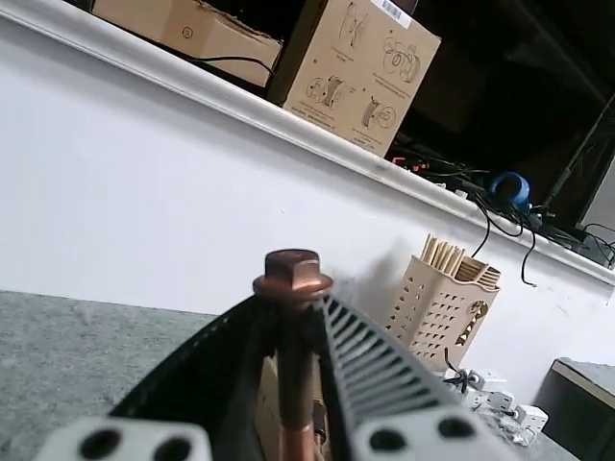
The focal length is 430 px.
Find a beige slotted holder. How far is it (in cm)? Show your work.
Location: (438, 311)
Opposite edges: (396, 300), (476, 333)
Span in pixels = sqrt((476 - 396)**2 + (333 - 300)**2) = 87 px
True span ~ 12.1 cm
Distance from the camera = focal length * true span / span in pixels = 430 * 12.1 / 87 = 59.8 cm
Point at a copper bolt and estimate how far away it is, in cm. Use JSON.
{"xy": [293, 282], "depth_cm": 12.2}
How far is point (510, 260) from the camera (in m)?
0.777
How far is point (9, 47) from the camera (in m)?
0.349
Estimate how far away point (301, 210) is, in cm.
55.6
